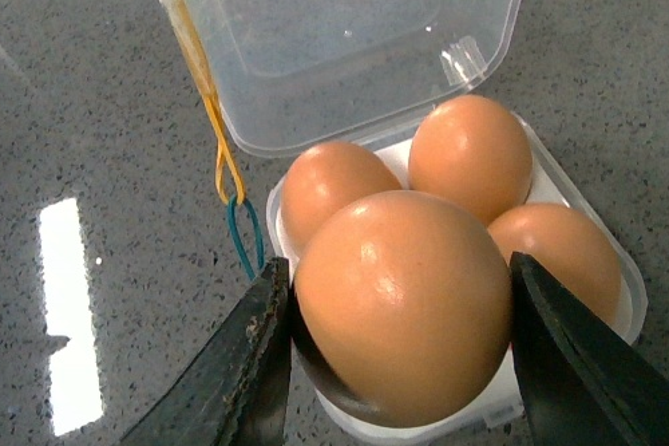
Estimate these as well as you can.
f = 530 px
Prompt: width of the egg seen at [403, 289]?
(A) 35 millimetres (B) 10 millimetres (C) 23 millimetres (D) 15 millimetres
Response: A

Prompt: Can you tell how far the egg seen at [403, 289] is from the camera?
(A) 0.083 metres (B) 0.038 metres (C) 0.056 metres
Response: A

